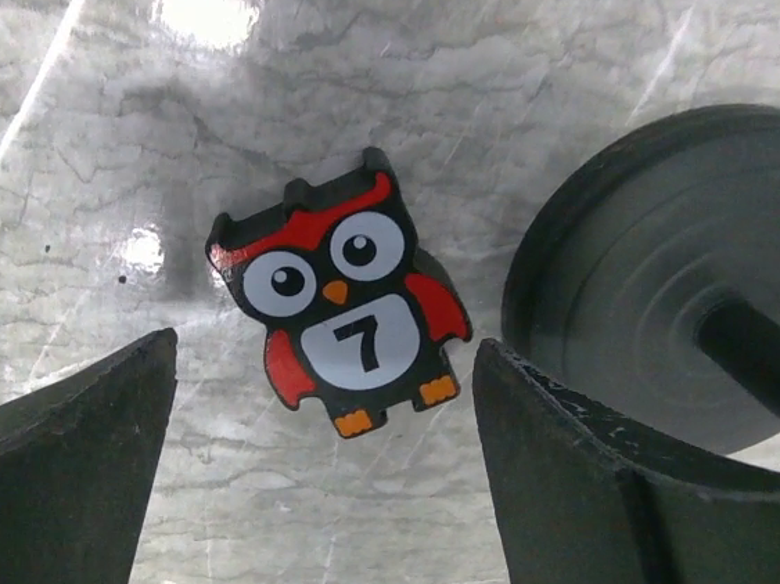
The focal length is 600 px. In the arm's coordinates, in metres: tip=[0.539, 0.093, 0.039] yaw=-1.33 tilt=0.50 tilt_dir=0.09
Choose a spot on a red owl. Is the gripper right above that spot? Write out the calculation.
Red owl: at (342, 294)
Going straight down, the gripper lands at: (324, 341)
Offset right in the image ≈ 0.004 m
Offset up in the image ≈ 0.013 m
Image right, in the arm's axes = (cos(yaw), sin(yaw)) = (cos(-1.33), sin(-1.33)) = (0.238, -0.971)
Image up, in the arm's axes = (-sin(yaw), cos(yaw)) = (0.971, 0.238)
Move = offset right * image right + offset up * image up = 0.004 * (0.238, -0.971) + 0.013 * (0.971, 0.238) = (0.014, -0.001) m
Goal = tip + move = (0.539, 0.093) + (0.014, -0.001) = (0.553, 0.092) m
Length of the move = sqrt(0.014^2 + (-0.001)^2) = 0.014 m
Lined up (within 0.02 m)? 0.014 < 0.02, so yes
